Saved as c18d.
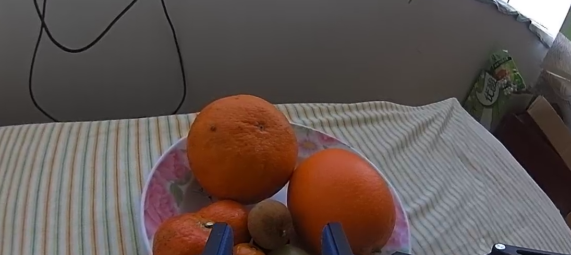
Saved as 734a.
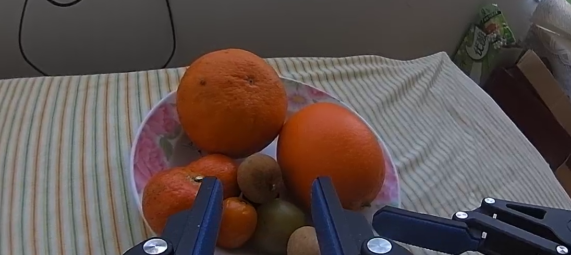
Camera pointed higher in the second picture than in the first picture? no
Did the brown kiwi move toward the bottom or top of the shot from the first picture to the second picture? top
